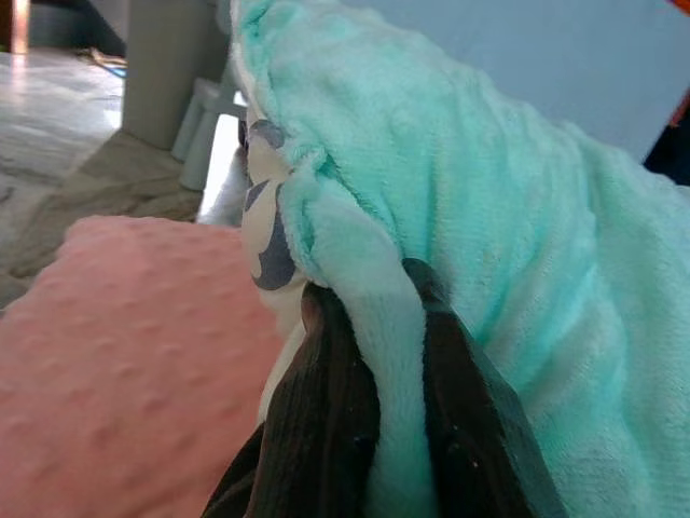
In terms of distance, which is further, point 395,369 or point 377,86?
point 377,86

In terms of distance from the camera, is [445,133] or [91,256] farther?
[91,256]

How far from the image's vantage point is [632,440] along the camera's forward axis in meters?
0.09

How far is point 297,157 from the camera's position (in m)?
0.10

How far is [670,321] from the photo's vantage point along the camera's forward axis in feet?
0.34

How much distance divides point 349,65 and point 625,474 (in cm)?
11.0

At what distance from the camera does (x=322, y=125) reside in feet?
0.34

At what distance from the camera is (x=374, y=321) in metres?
0.07

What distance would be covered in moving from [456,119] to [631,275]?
0.06 metres

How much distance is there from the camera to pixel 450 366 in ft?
0.21

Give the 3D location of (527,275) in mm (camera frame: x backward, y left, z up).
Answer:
(-105, -43, -4)

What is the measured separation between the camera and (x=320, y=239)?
0.255 feet

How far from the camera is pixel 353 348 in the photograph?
6.4cm

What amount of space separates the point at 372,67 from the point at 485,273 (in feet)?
0.20

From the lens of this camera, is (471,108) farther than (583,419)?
Yes

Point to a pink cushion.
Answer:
[119, 356]

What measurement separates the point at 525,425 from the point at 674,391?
0.172 feet

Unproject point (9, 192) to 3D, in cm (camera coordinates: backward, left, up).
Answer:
(-87.8, 68.7, 13.5)
